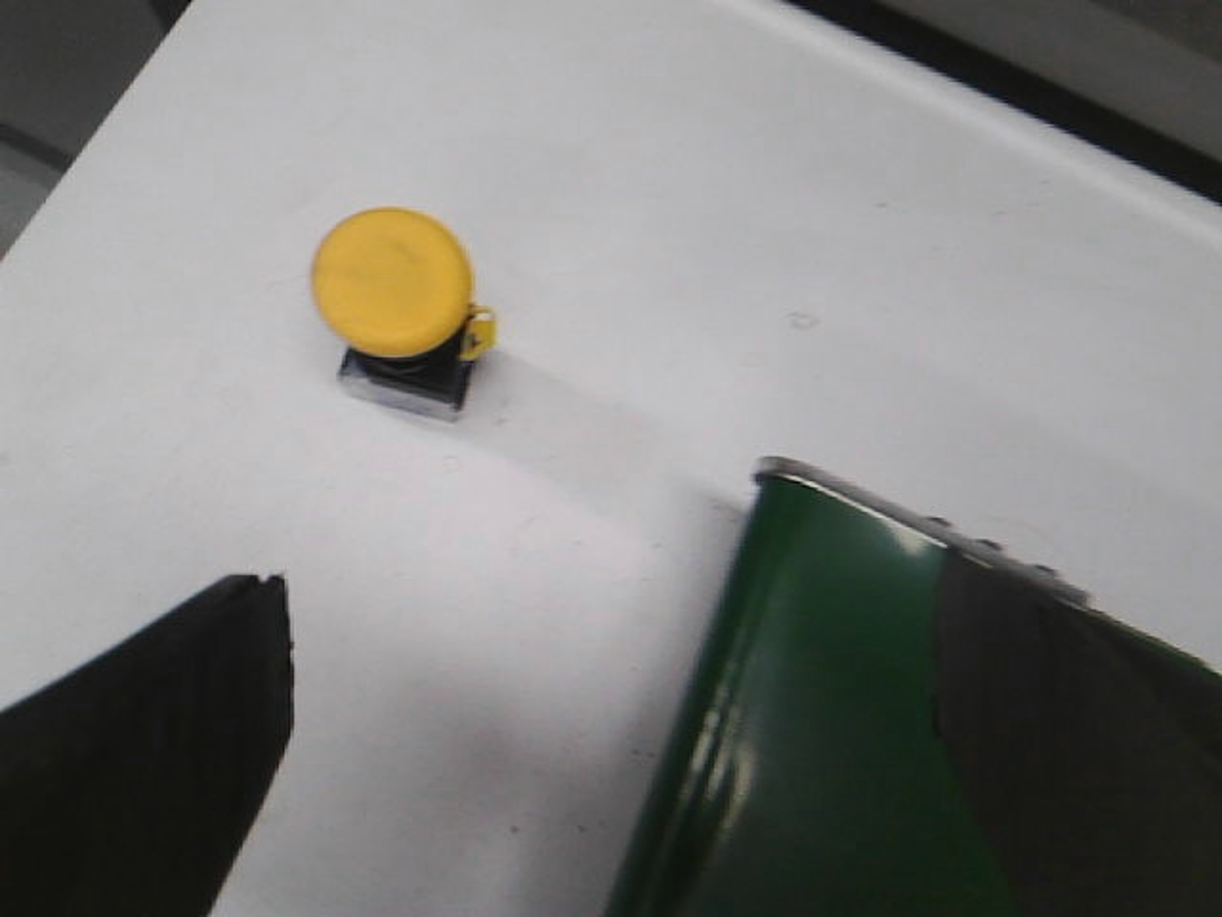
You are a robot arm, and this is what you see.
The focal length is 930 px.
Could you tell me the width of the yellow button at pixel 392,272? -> Around 3.7 centimetres, I'd say.
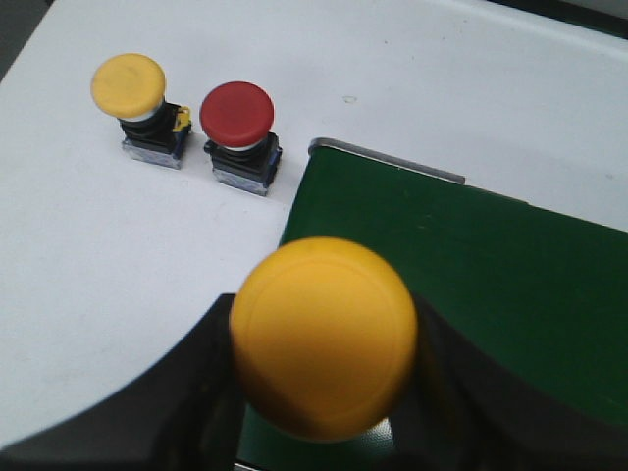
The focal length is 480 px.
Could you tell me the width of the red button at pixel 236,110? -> Around 3.7 centimetres, I'd say.
